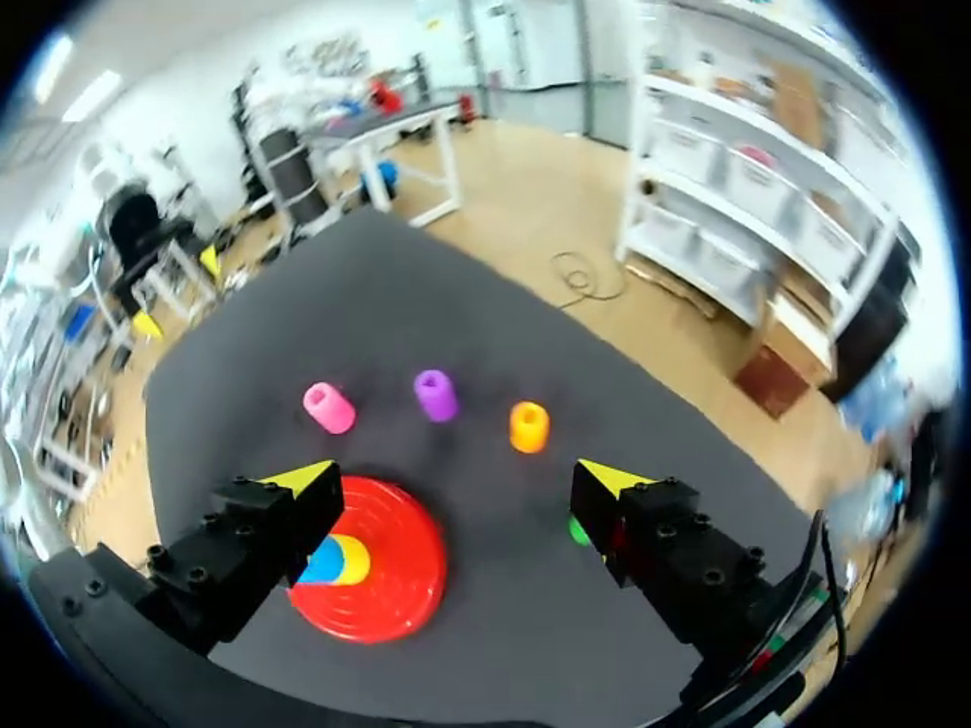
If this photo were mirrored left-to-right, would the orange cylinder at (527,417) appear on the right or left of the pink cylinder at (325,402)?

Left

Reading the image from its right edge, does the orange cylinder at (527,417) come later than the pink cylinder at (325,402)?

No

